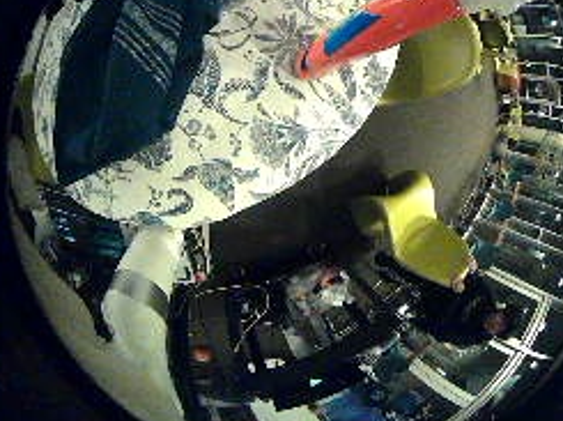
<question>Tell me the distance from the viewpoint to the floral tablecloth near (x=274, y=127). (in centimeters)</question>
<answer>23.7</answer>
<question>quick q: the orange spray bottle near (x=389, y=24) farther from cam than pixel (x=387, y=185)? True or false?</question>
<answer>False</answer>
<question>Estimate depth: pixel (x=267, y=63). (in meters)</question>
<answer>0.190</answer>
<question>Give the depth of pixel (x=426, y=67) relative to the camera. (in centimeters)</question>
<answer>34.5</answer>
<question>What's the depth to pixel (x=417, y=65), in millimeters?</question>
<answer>366</answer>
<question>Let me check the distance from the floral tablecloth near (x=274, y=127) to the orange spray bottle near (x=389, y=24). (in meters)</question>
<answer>0.199</answer>
